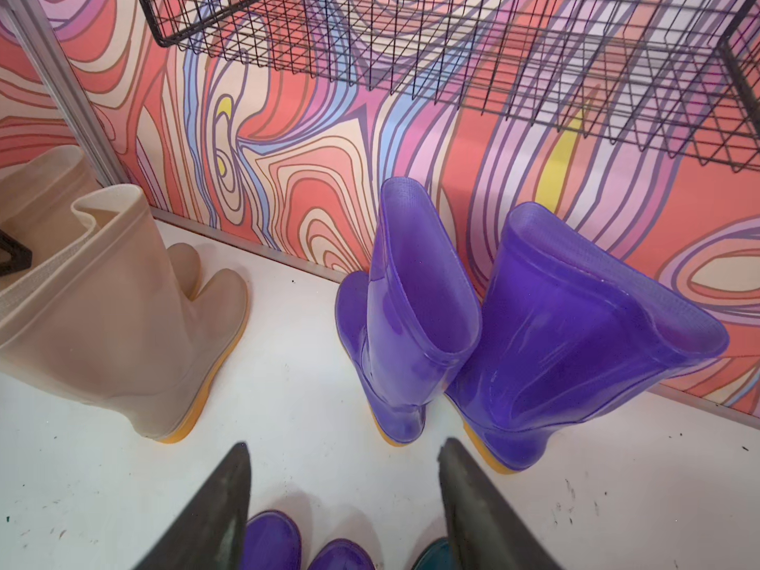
If the purple boot at (409, 307) rolls and bumps the beige boot at (94, 329), does the beige boot at (94, 329) get pushed left or right as the camera sees it? -> left
Annotating this image, I draw a line starting at the beige boot at (94, 329) and ending at the gripper. Does it head left or right? -> right
